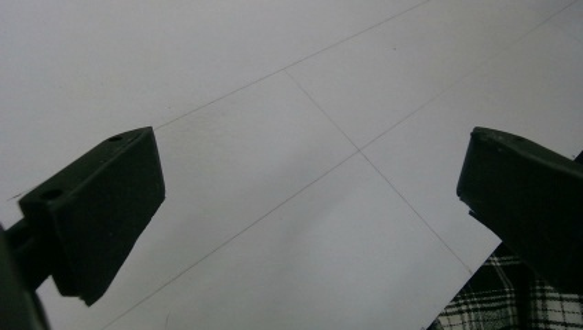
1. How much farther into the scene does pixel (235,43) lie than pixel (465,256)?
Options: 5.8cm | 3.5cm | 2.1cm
5.8cm
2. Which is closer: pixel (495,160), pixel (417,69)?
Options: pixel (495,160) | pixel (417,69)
pixel (495,160)
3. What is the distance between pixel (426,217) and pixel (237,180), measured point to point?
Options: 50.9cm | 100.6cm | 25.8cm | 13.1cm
13.1cm
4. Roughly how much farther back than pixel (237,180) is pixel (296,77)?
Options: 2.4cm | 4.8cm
4.8cm
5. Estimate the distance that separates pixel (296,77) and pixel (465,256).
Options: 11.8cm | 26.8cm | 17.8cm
17.8cm
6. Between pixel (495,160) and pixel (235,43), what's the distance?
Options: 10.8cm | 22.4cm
22.4cm
